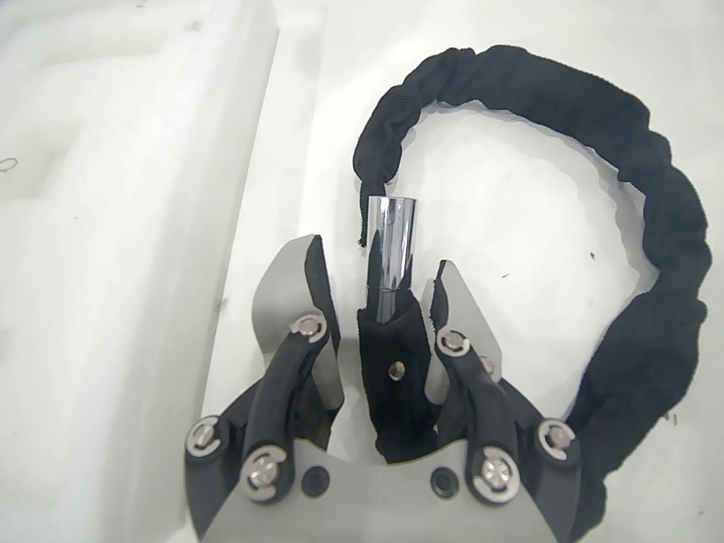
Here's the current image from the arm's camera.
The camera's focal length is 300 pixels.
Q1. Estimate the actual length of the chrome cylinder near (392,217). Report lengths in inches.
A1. 1.9 inches

